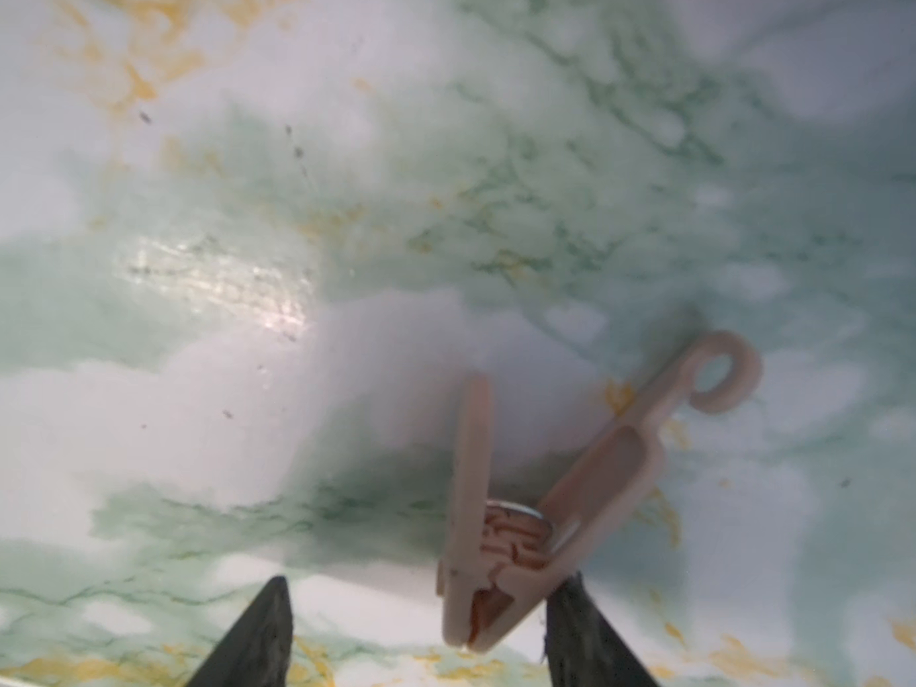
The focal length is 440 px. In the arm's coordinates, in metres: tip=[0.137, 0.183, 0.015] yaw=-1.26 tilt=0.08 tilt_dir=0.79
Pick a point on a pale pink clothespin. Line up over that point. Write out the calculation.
Pale pink clothespin: pixel (570, 482)
Spot straight below the gripper: (410, 568)
Error right in the image: about 0.032 m
Error up in the image: about 0.025 m
Image right, in the arm's axes = (cos(yaw), sin(yaw)) = (cos(-1.26), sin(-1.26)) = (0.306, -0.952)
Image up, in the arm's axes = (-sin(yaw), cos(yaw)) = (0.952, 0.306)
Move = error right * image right + error up * image up = 0.032 * (0.306, -0.952) + 0.025 * (0.952, 0.306) = (0.034, -0.023) m
Goal = tip + move = (0.137, 0.183) + (0.034, -0.023) = (0.171, 0.160) m
Distance to move = sqrt(0.034^2 + (-0.023)^2) = 0.041 m
Lined up already (within 0.02 m)? 0.041 >= 0.02, so no
